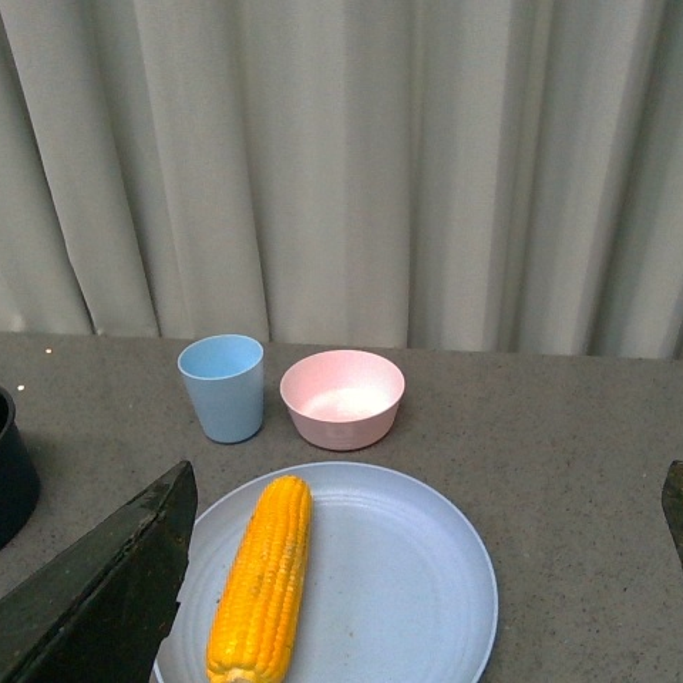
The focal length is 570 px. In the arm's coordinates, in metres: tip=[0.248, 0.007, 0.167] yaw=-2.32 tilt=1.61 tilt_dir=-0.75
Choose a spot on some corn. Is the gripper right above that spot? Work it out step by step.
Corn: pixel (252, 633)
Going straight down, the gripper lands: below the picture
Error right in the picture ≈ -0.082 m
Error up in the picture ≈ 0.130 m
Picture right, in the arm's axes = (cos(yaw), sin(yaw)) = (cos(-2.32), sin(-2.32)) = (-0.681, -0.732)
Picture up, in the arm's axes = (-sin(yaw), cos(yaw)) = (0.732, -0.681)
Move = error right × picture right + error up × picture up = -0.082 × (-0.681, -0.732) + 0.130 × (0.732, -0.681) = (0.151, -0.029) m
New position = tip + move = (0.248, 0.007) + (0.151, -0.029) = (0.399, -0.022) m
Distance to move = √(0.151² + (-0.029)²) = 0.154 m
Lined up (within 0.02 m)? 0.154 ≥ 0.02, so no
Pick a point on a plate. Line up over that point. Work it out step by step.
Plate: pixel (401, 586)
Going straight down, the gripper lands: below the picture
Error right in the picture ≈ 0.004 m
Error up in the picture ≈ 0.198 m
Picture right, in the arm's axes = (cos(yaw), sin(yaw)) = (cos(-2.32), sin(-2.32)) = (-0.681, -0.732)
Picture up, in the arm's axes = (-sin(yaw), cos(yaw)) = (0.732, -0.681)
Move = error right × picture right + error up × picture up = 0.004 × (-0.681, -0.732) + 0.198 × (0.732, -0.681) = (0.142, -0.138) m
New position = tip + move = (0.248, 0.007) + (0.142, -0.138) = (0.390, -0.131) m
Distance to move = √(0.142² + (-0.138)²) = 0.198 m
Lined up already (within 0.02 m)? 0.198 ≥ 0.02, so no
